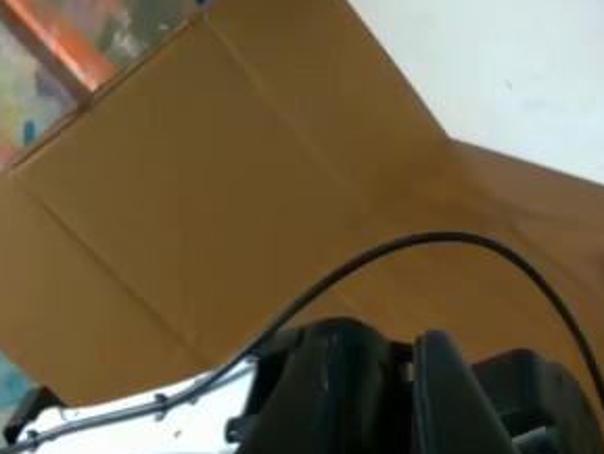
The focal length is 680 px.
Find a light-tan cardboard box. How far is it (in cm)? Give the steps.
Position in the image: (118, 260)
Endpoints: (5, 352), (382, 50)
Apparent size = √((382 − 5)² + (352 − 50)²) = 483 px
Real size ≈ 80.3 cm
Distance = focal length × real size ÷ apparent size = 680 × 80.3 ÷ 483 = 113.1 cm
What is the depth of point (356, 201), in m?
1.25
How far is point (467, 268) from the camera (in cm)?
95.3
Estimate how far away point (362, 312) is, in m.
1.03
